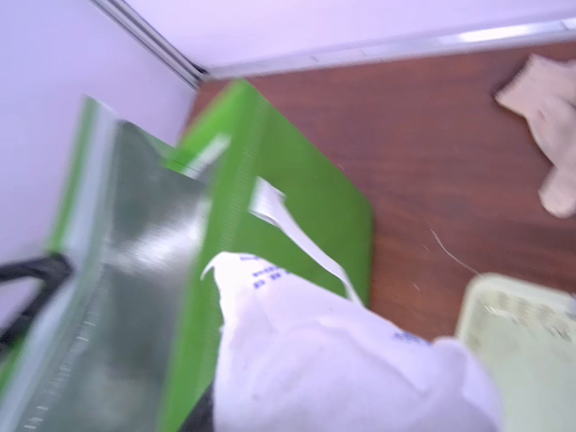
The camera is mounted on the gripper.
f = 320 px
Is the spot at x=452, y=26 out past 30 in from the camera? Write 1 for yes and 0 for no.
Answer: 0
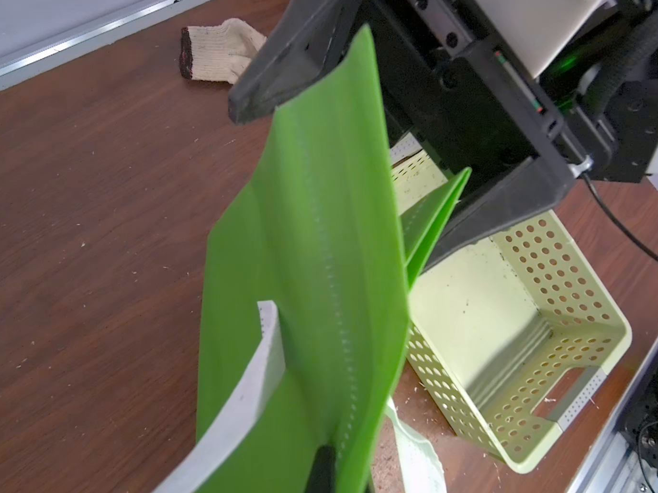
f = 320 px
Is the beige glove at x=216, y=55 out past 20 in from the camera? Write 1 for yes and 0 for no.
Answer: 0
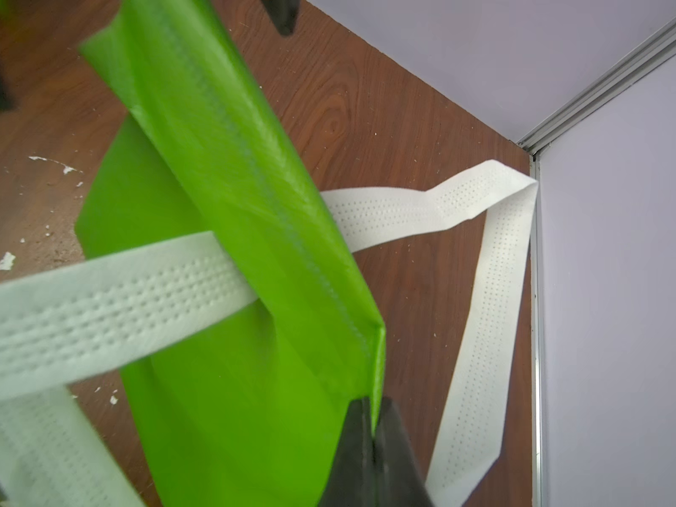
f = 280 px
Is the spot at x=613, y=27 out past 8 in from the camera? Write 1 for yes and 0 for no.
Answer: 1
